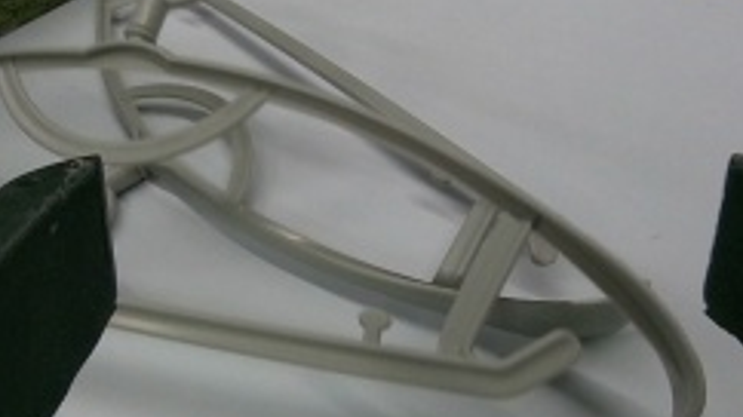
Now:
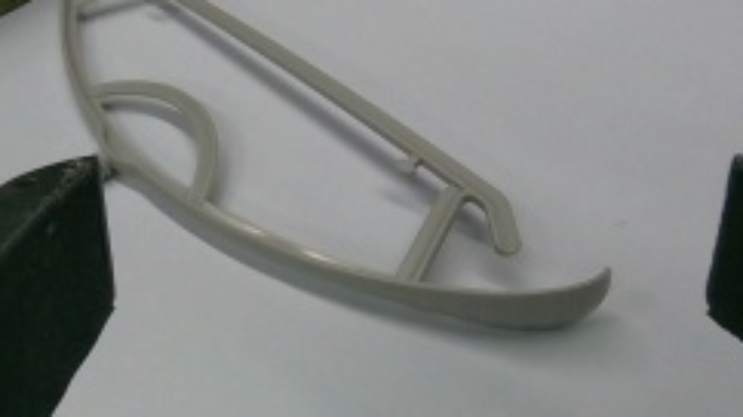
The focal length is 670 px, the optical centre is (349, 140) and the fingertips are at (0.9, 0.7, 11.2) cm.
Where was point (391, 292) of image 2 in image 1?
[425, 300]
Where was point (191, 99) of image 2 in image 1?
[225, 103]
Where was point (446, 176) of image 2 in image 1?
[482, 185]
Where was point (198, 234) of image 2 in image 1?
[233, 238]
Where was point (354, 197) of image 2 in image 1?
[388, 204]
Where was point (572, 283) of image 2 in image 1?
[610, 295]
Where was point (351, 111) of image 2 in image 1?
[385, 118]
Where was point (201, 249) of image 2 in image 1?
[237, 253]
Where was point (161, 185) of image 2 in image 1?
[196, 188]
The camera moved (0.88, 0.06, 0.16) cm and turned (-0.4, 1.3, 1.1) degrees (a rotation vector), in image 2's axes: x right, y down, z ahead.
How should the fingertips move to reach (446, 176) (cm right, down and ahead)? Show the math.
Same point in image 1: (482, 185)
Lens distortion: small
Without the rotation = (482, 185) rotated by (0.4, -1.3, -1.1) degrees = (467, 178)
Parallax in x = 467 - 446 = 21 px
Pixels from centre = 467 - 349 = 118 px
Depth = (focal length · move right - pixels from centre · move ahead) / parallax = (670 · 0.88 - 118 · 0.16) / 21 = (589.6 - 18.88) / 21 = 570.72 / 21 = 27.2 cm
Right of the camera = (x - centre x) · depth / focal length = (446 - 349) · 27.2 / 670 = 3.9 cm
Down from the camera = (y - centre y) · depth / focal length = (176 - 140) · 27.2 / 670 = 1.5 cm
From the fingertips = (right, down, depth) - fingertips = (3.9, 1.5, 27.2) - (0.9, 0.7, 11.2) = (3.0, 0.8, 16.0) cm
Between the fingers? no
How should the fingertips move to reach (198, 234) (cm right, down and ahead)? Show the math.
Same point in image 1: (233, 238)
Lens distortion: small
Without the rotation = (233, 238) rotated by (0.4, -1.3, -1.1) degrees = (219, 236)
Parallax in x = 219 - 198 = 21 px
Pixels from centre = 219 - 349 = -130 px
Depth = (focal length · move right - pixels from centre · move ahead) / parallax = (670 · 0.88 - (-130) · 0.16) / 21 = (589.6 - (-20.8)) / 21 = 610.4 / 21 = 29.1 cm
Right of the camera = (x - centre x) · depth / focal length = (198 - 349) · 29.1 / 670 = -6.6 cm
Down from the camera = (y - centre y) · depth / focal length = (234 - 140) · 29.1 / 670 = 4.1 cm
From the fingertips = (right, down, depth) - fingertips = (-6.6, 4.1, 29.1) - (0.9, 0.7, 11.2) = (-7.5, 3.4, 17.9) cm
Between the fingers? no
